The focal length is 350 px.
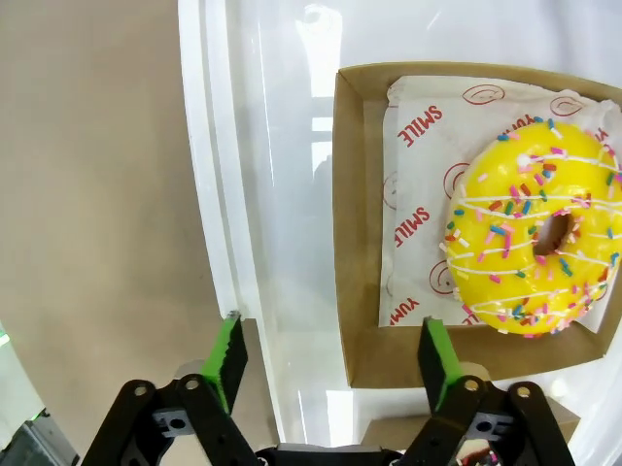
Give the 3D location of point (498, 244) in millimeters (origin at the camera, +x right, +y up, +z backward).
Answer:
(67, -1, -115)

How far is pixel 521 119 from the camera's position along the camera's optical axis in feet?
0.397

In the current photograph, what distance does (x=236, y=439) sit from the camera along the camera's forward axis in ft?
0.253

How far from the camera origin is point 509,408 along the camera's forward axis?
8.5cm

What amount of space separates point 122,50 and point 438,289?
19.6 cm

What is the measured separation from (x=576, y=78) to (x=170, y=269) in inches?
8.23

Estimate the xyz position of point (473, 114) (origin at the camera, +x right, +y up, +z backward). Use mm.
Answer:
(67, 53, -128)

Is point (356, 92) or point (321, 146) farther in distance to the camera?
point (321, 146)

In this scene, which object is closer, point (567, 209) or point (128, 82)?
point (567, 209)

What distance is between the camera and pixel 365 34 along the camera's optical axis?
12.3cm

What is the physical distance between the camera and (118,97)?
0.488ft

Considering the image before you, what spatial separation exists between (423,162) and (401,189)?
0.015 m

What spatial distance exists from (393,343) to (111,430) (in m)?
0.127

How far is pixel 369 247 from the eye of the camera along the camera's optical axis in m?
0.153

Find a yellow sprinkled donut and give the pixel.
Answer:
[530,228]

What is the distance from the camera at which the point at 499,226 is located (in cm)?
11.3

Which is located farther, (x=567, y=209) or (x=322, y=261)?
(x=322, y=261)

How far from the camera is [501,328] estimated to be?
5.20 inches
